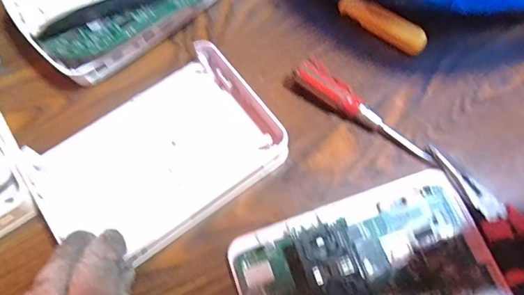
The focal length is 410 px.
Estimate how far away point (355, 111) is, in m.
0.322
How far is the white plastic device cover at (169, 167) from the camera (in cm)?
32.5
